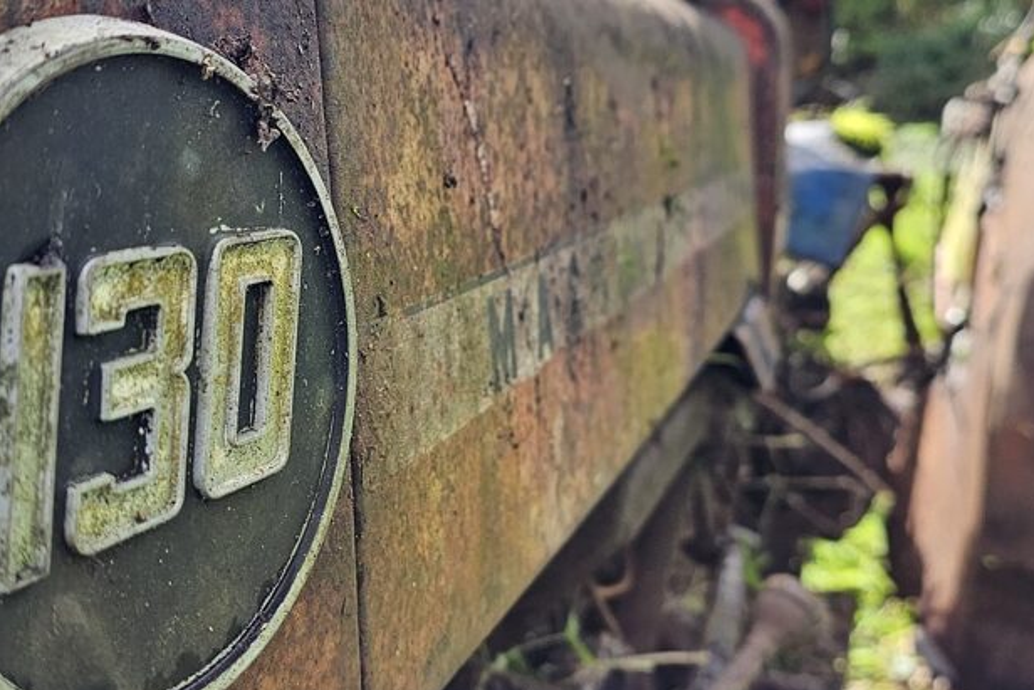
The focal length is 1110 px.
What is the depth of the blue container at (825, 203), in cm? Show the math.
Edges: (826, 121), (826, 267)
Physical size ≈ 15.1 cm
Size in the image = 267 - 121 = 146 px
Depth = focal length · physical size / size in the image = 1110 · 15.1 / 146 = 114.8 cm
